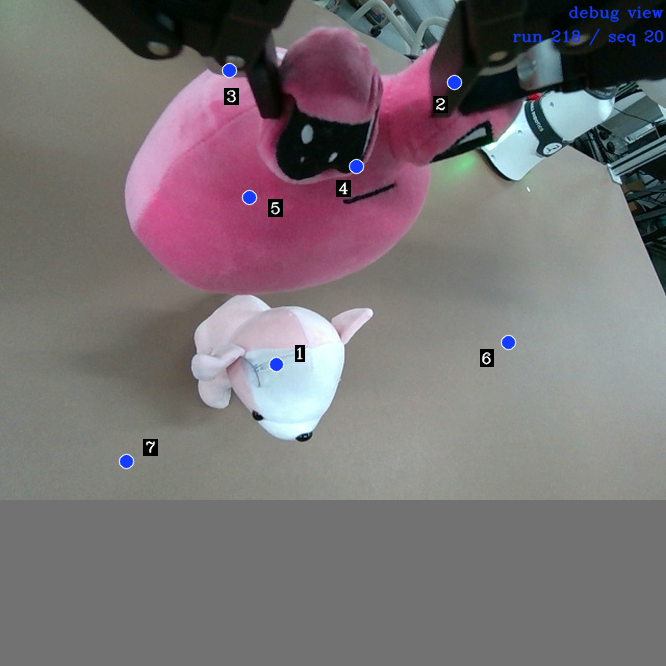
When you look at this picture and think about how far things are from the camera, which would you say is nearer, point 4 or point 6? Point 4.
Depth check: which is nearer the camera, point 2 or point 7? Point 2.
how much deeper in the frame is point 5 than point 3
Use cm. About 8.3 centimetres.
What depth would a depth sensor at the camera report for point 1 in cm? About 31.7 centimetres.
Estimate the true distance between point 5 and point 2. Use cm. About 11.1 centimetres.
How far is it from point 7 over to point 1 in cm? About 19.4 centimetres.
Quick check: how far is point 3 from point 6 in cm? About 73.9 centimetres.
